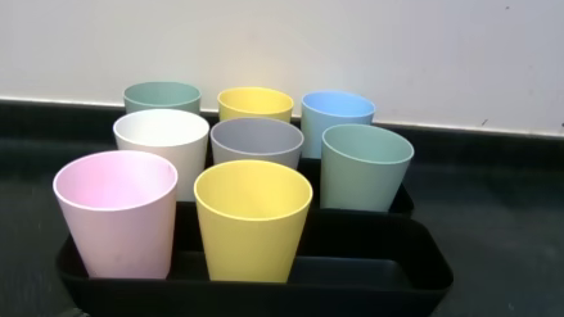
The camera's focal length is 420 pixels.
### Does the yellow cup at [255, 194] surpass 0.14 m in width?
No

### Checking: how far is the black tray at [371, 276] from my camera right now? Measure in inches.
The depth is 13.0 in.

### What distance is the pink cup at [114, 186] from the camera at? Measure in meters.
0.286 m from the camera.

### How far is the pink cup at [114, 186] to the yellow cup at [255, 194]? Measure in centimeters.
Estimated: 9.7 cm.

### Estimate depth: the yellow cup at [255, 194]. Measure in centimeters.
The depth is 29.6 cm.

